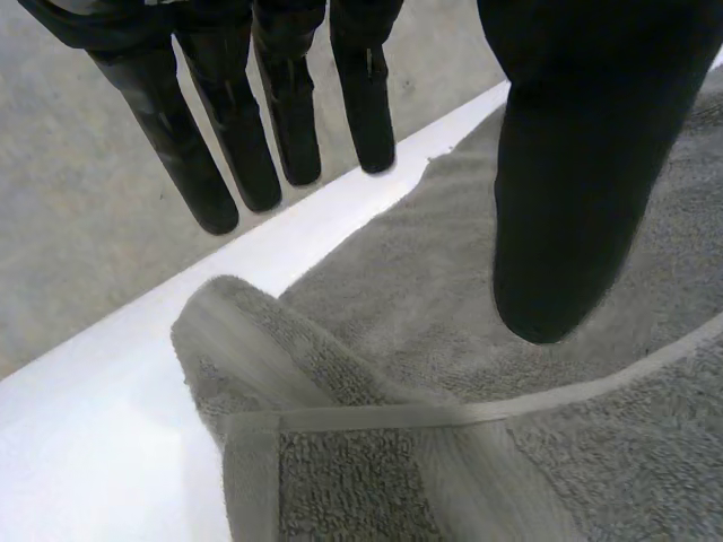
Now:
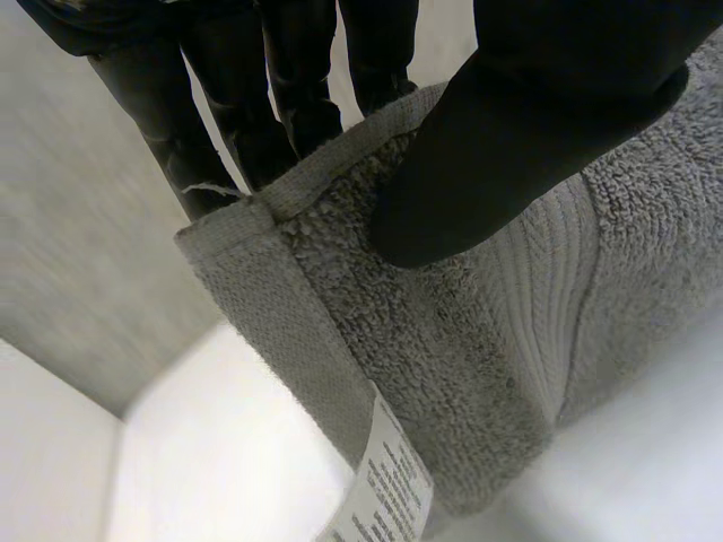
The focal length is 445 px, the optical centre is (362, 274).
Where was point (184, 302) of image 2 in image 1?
[59, 302]
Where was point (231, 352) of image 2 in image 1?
[99, 364]
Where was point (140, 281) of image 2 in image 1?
[6, 271]
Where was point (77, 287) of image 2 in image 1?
out of view
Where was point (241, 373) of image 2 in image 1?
[103, 387]
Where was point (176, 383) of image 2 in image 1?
[25, 394]
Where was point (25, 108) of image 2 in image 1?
out of view
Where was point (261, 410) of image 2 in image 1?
[112, 431]
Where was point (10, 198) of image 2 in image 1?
out of view
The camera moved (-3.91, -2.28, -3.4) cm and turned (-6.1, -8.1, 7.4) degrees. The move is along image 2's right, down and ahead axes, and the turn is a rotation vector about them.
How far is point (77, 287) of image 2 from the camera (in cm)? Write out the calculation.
In image 1: out of view, so can't triangulate
Estimated depth: about 58.1 cm
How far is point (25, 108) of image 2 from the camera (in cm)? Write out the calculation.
In image 1: out of view, so can't triangulate
Estimated depth: about 50.8 cm
